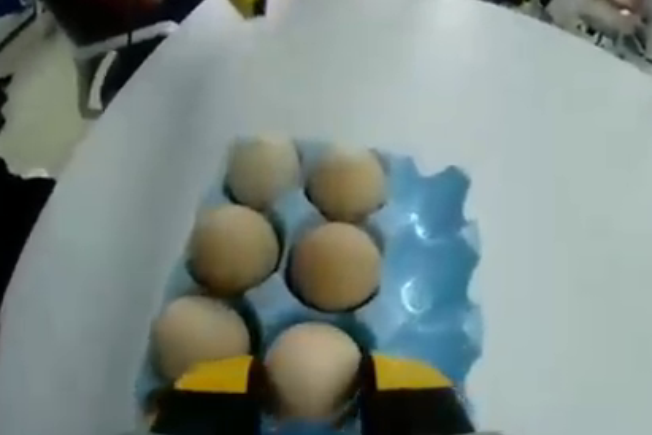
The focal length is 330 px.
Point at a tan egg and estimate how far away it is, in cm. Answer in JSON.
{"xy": [235, 245], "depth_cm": 13.3}
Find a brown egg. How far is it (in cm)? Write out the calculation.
Position in the image: (348, 178)
Edges: (306, 184), (386, 184)
Apparent size = 386 - 306 = 80 px
Real size: about 3.9 cm
Distance from the camera = focal length * real size / apparent size = 330 * 3.9 / 80 = 16.1 cm
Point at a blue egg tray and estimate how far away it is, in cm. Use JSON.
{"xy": [429, 308], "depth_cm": 14.1}
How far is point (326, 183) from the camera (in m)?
0.159
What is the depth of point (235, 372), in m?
0.096
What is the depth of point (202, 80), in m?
0.277
